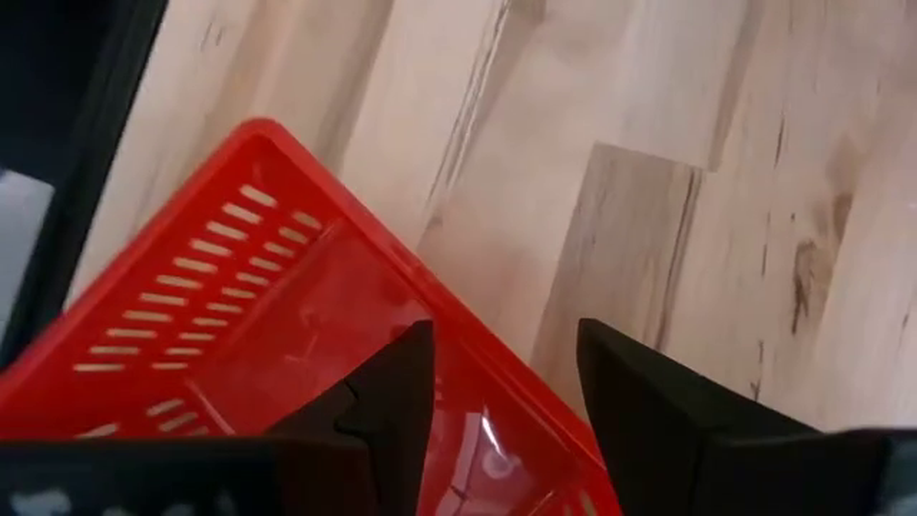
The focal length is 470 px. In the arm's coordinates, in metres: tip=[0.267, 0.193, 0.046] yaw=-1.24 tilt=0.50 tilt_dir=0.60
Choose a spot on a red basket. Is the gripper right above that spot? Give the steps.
Red basket: pixel (272, 316)
Going straight down, the gripper lands at: (523, 332)
Offset right in the image ≈ -0.095 m
Offset up in the image ≈ 0.005 m
Image right, in the arm's axes = (cos(yaw), sin(yaw)) = (cos(-1.24), sin(-1.24)) = (0.325, -0.946)
Image up, in the arm's axes = (-sin(yaw), cos(yaw)) = (0.946, 0.325)
Move = offset right * image right + offset up * image up = -0.095 * (0.325, -0.946) + 0.005 * (0.946, 0.325) = (-0.026, 0.091) m
Target = tip + move = (0.267, 0.193) + (-0.026, 0.091) = (0.241, 0.284) m
Distance to move = sqrt((-0.026)^2 + 0.091^2) = 0.095 m
Lined up (within 0.02 m)? 0.095 >= 0.02, so no
